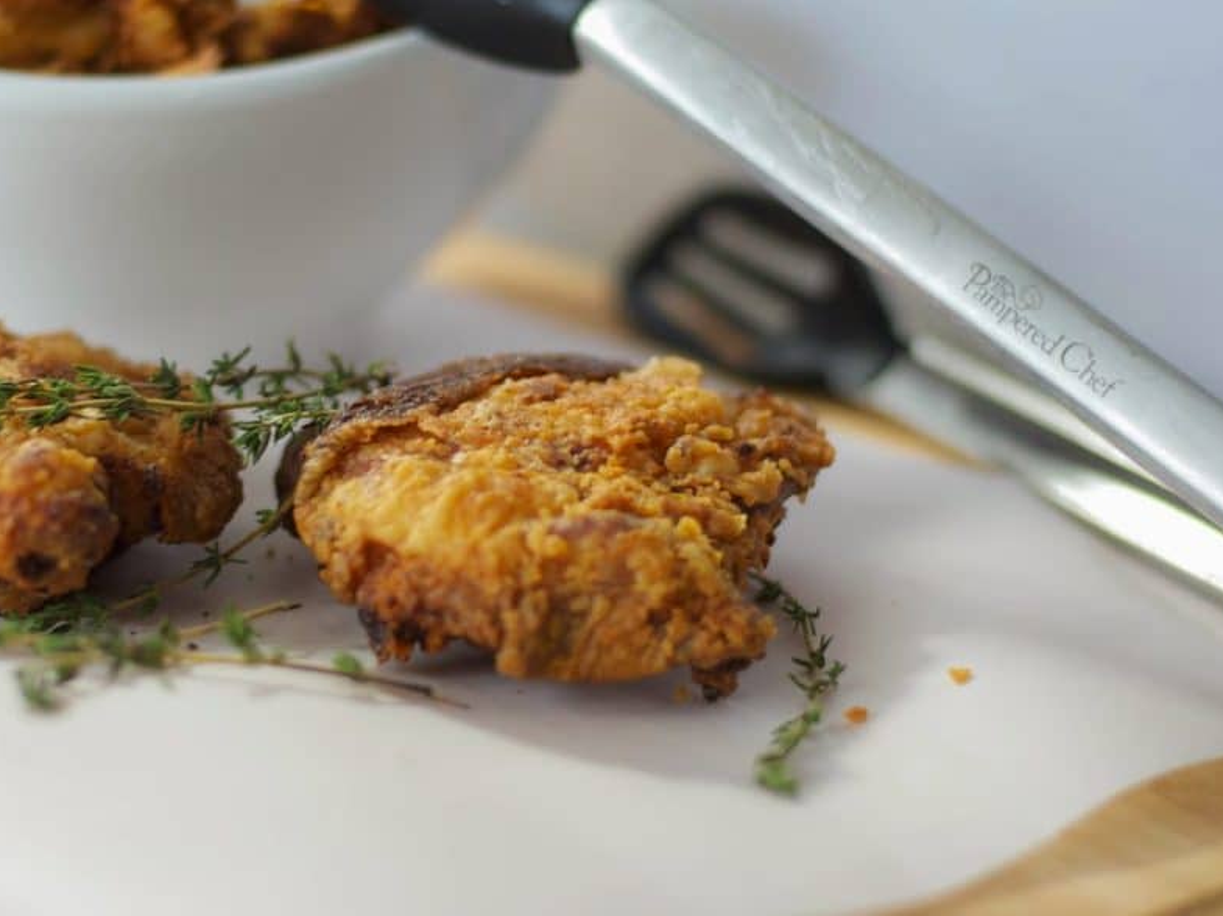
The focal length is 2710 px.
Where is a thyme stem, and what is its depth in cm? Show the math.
Position in the image: (803, 678)
Edges: (789, 795), (801, 603)
Size in the image = sqrt((801 - 789)**2 + (795 - 603)**2) = 192 px
Real size ~ 3.1 cm
Distance from the camera = focal length * real size / size in the image = 2710 * 3.1 / 192 = 43.8 cm
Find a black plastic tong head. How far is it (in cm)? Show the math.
Position in the image: (759, 296)
Edges: (644, 248), (899, 351)
Size in the image = sqrt((899 - 644)**2 + (351 - 248)**2) = 275 px
Real size ~ 6.4 cm
Distance from the camera = focal length * real size / size in the image = 2710 * 6.4 / 275 = 63.1 cm
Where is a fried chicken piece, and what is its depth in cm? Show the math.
Position in the image: (556, 514)
Edges: (293, 505), (776, 519)
Size in the image = sqrt((776 - 293)**2 + (519 - 505)**2) = 483 px
Real size ~ 7.6 cm
Distance from the camera = focal length * real size / size in the image = 2710 * 7.6 / 483 = 42.6 cm
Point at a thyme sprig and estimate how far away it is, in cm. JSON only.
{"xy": [111, 645], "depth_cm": 41.7}
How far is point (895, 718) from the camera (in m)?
0.431
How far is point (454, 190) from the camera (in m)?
0.573
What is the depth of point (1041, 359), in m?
0.453
